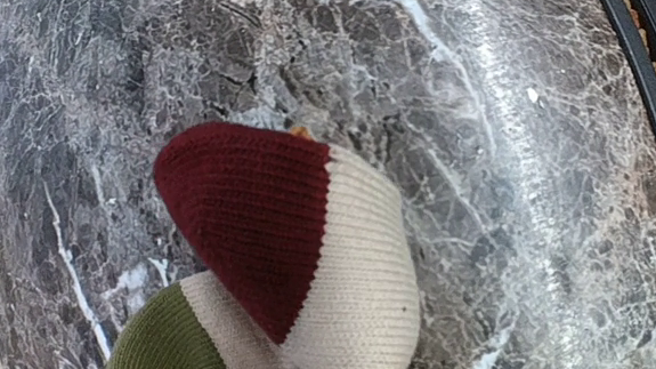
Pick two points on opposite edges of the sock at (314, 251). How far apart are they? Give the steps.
Real size ≈ 4.2 cm
Edge pixels: (247, 310), (393, 185)
Size in pixels = √((393 - 247)² + (310 - 185)²) = 192 px
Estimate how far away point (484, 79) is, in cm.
11.8
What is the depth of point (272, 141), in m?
0.073
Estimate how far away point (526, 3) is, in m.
0.119
